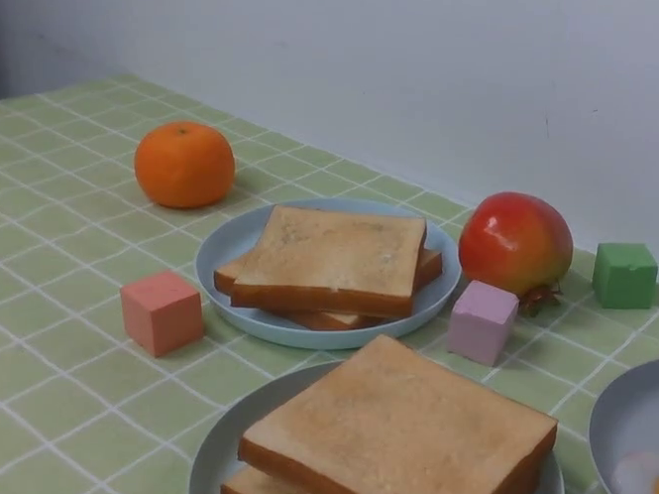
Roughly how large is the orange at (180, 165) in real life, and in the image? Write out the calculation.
Real span ≈ 7.7 cm
Edges: (134, 165), (234, 165)
Span in the image = 234 - 134 = 100 px
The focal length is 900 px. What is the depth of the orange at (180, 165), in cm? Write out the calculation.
Distance = focal length * real span / span in the image = 900 * 7.7 / 100 = 69.3 cm
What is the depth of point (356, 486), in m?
0.408
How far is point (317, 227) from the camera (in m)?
0.641
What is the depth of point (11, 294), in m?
0.610
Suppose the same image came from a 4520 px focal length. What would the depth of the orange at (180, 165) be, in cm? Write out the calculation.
Distance = focal length * real span / span in the image = 4520 * 7.7 / 100 = 348.0 cm
